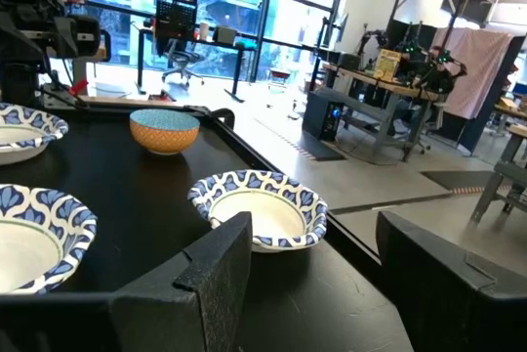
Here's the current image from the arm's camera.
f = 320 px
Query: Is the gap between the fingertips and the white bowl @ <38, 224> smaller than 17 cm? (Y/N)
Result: N
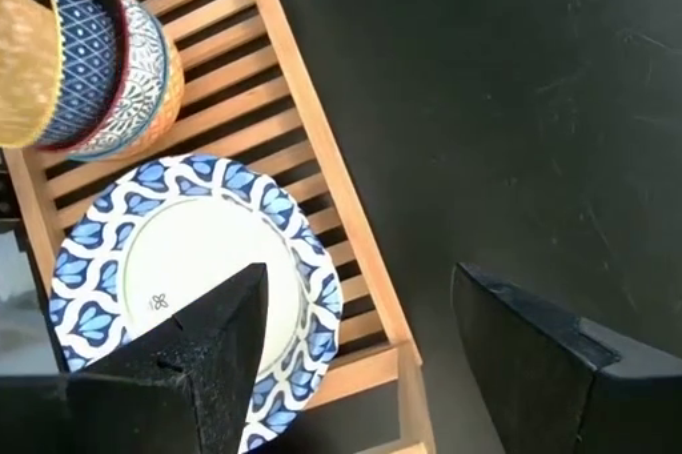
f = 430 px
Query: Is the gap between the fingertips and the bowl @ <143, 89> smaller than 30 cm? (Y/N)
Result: Y
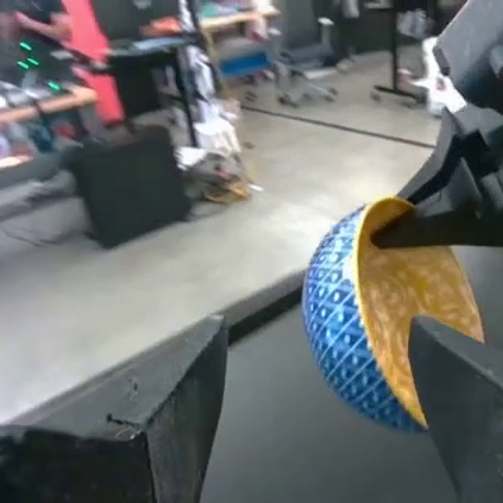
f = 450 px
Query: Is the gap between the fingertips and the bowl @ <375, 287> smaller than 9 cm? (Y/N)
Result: N
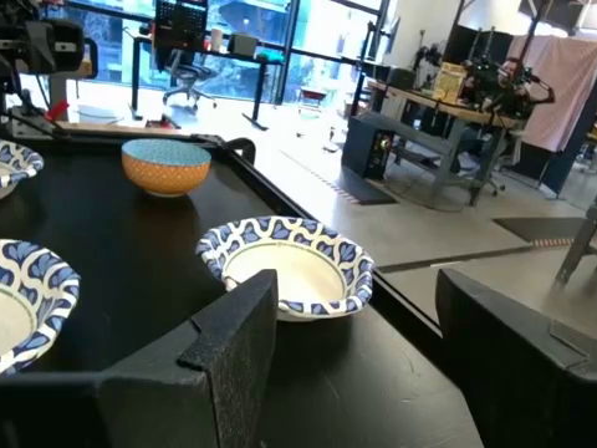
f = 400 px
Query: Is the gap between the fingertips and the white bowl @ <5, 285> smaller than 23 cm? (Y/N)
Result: N
